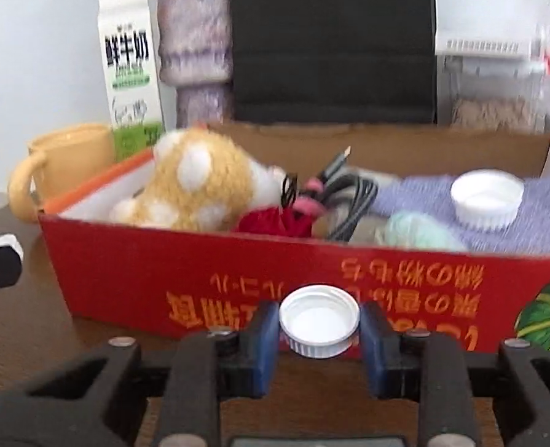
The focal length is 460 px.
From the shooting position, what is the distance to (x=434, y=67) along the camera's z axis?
1.557 feet

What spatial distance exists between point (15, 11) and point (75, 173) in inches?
27.55

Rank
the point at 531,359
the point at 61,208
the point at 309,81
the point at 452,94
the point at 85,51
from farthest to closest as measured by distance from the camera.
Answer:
the point at 85,51
the point at 309,81
the point at 452,94
the point at 61,208
the point at 531,359

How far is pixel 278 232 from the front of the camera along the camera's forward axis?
0.821 feet

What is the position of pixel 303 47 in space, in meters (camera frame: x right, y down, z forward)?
(0.032, -0.214, 0.528)

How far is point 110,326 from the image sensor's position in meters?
0.264

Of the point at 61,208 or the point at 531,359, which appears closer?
the point at 531,359

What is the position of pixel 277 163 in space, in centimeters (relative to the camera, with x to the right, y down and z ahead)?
(0.2, -5.6, 43.2)

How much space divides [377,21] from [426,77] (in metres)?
0.087

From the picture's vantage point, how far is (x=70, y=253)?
0.247 meters

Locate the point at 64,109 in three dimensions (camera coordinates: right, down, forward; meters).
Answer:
(-0.444, -0.231, 0.862)

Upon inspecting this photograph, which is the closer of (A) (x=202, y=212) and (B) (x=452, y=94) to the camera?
(A) (x=202, y=212)

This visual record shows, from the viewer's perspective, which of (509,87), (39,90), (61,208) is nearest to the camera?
(61,208)

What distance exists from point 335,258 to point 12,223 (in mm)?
398

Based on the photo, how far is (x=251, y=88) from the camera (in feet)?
1.894

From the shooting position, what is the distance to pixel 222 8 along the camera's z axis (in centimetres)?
55.5

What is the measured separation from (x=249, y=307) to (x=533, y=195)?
18.5 centimetres

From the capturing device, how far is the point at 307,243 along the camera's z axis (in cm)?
19.1

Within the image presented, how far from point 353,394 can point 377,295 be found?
0.166 ft

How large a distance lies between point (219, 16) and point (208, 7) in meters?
0.019

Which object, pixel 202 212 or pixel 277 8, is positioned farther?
pixel 277 8

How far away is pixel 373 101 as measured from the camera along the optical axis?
0.520m

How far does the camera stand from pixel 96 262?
0.791ft
